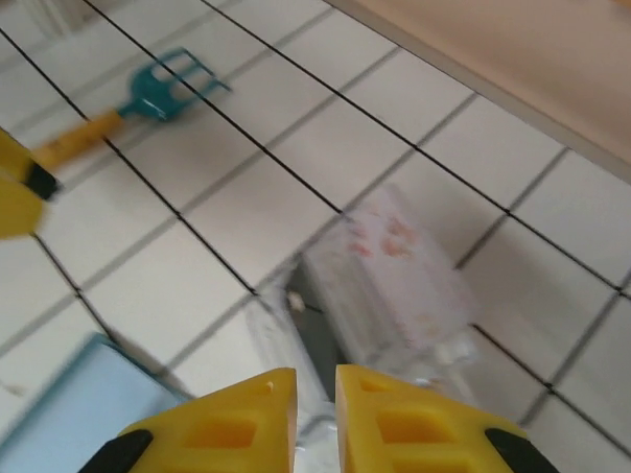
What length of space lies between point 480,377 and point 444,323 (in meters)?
0.114

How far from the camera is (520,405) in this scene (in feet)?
0.921

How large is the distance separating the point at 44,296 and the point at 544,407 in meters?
0.380

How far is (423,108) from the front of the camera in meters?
0.406

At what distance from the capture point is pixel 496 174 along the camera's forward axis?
0.368 metres

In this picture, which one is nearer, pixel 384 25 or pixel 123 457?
pixel 123 457

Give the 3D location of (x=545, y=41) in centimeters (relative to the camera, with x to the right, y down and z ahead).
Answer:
(20.8, -17.7, 37.3)

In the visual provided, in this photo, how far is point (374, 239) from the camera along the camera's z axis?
0.769ft

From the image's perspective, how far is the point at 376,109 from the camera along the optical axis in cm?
40.7

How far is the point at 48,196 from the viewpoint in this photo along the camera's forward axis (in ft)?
0.837

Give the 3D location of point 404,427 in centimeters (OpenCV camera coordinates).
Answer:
(1.5, 3.3, 7.1)

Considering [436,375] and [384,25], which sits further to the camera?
[384,25]

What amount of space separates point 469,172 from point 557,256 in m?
0.100

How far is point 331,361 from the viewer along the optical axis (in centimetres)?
23.7

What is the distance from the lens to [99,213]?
0.357 meters

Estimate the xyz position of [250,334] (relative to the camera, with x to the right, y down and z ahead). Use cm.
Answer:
(-4.9, 7.3, 30.6)

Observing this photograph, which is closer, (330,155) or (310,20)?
(330,155)

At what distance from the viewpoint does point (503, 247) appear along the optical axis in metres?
0.335

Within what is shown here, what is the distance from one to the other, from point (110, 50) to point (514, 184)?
44.7cm

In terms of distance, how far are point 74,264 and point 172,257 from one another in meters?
0.082

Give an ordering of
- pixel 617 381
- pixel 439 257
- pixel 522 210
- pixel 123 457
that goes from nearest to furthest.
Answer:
1. pixel 123 457
2. pixel 439 257
3. pixel 617 381
4. pixel 522 210

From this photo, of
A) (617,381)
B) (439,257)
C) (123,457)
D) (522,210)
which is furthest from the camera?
(522,210)

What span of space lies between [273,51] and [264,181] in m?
0.172
